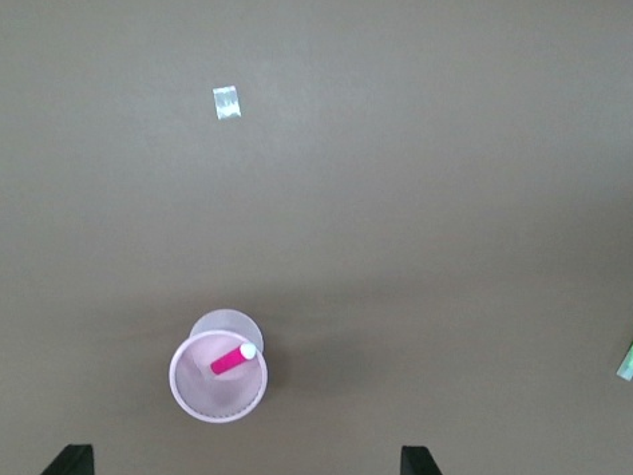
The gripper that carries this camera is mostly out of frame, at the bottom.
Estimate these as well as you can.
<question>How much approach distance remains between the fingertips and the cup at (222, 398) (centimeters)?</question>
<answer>The cup at (222, 398) is 35.0 centimeters ahead.</answer>
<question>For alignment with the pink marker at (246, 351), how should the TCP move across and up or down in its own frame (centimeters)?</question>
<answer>It's 2.2 centimeters left and 4.6 centimeters down.</answer>
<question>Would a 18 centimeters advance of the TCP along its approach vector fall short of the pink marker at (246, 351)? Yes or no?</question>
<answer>Yes</answer>
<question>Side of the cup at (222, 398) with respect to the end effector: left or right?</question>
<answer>Easy: left.</answer>
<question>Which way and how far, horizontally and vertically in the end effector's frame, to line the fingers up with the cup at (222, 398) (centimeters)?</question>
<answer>It's 5.0 centimeters left and 10.8 centimeters down in the gripper's frame.</answer>
